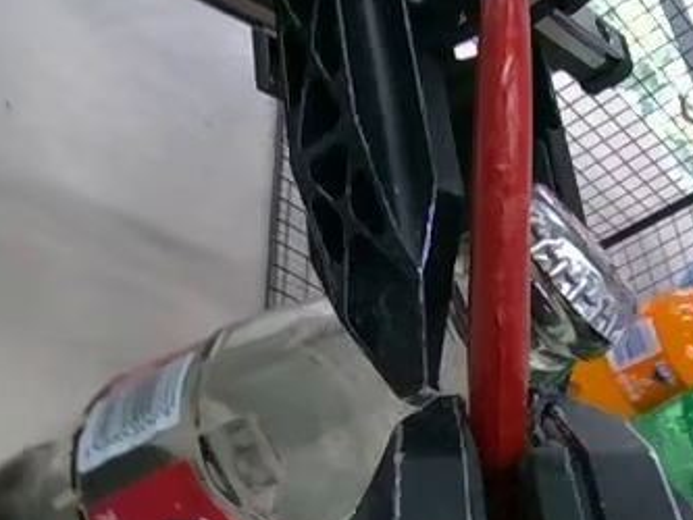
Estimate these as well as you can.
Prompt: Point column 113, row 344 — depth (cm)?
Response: 27.4 centimeters

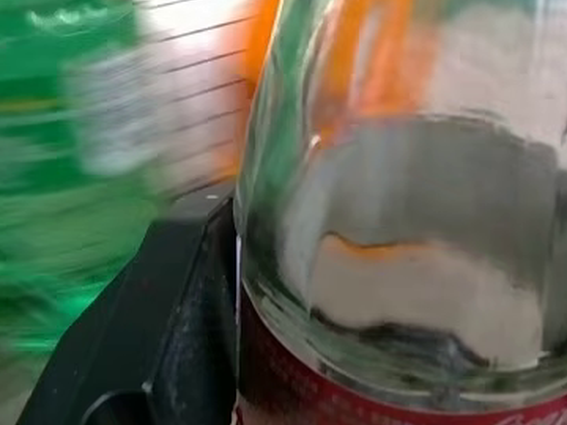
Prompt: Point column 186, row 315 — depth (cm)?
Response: 6.8 centimeters

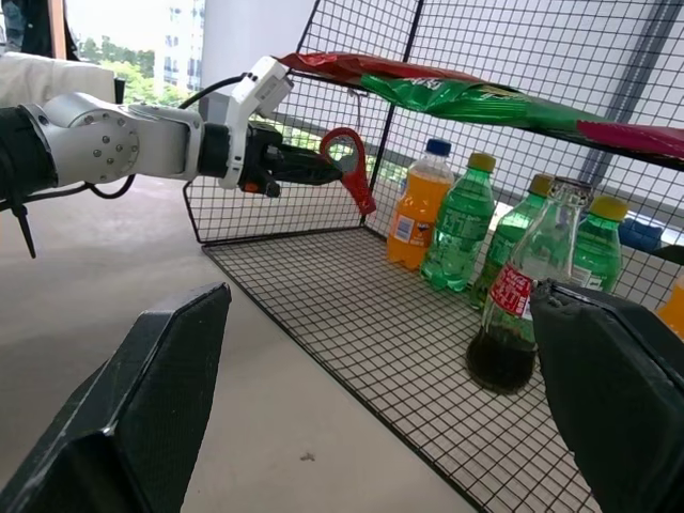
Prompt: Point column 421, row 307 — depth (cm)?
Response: 45.4 centimeters

